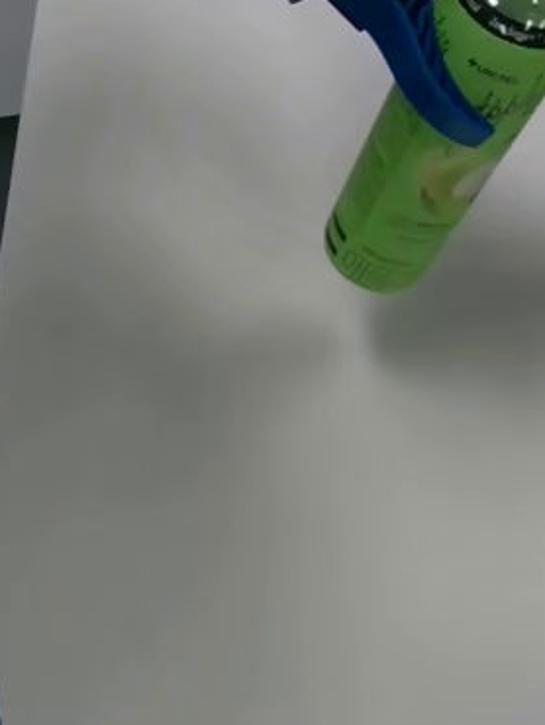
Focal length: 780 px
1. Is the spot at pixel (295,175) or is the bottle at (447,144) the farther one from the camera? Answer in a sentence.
Depth comparison of the spot at pixel (295,175) and the bottle at (447,144): the farther is the spot at pixel (295,175).
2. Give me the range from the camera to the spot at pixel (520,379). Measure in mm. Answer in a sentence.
The camera sees the spot at pixel (520,379) at a depth of 475 mm.
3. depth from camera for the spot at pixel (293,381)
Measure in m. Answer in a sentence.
In camera coordinates, the spot at pixel (293,381) has a depth of 0.472 m.
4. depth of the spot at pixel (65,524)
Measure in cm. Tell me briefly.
The depth of the spot at pixel (65,524) is 41.1 cm.
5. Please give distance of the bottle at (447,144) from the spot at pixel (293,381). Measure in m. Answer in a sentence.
The vector from the bottle at (447,144) to the spot at pixel (293,381) has a length of 0.174 m.
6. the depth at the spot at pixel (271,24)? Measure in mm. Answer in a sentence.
The spot at pixel (271,24) is at a depth of 720 mm.
